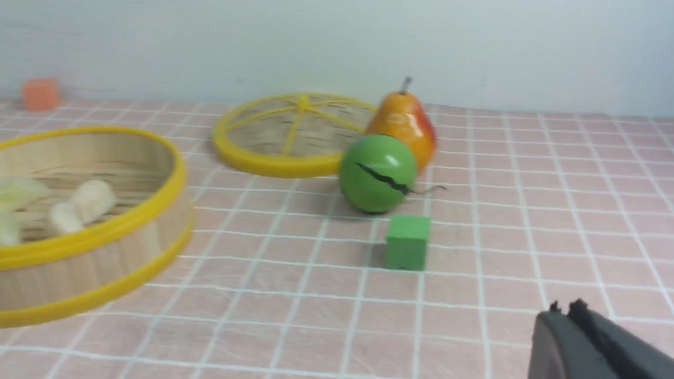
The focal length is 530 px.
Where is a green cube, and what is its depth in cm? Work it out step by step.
Position in the image: (407, 237)
Edges: (405, 269), (409, 216)
Apparent size = sqrt((409 - 405)^2 + (269 - 216)^2) = 53 px
Real size: about 4.5 cm
Depth = focal length * real size / apparent size = 530 * 4.5 / 53 = 45.0 cm
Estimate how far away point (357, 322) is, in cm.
39.8
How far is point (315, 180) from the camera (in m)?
0.58
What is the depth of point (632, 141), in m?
0.65
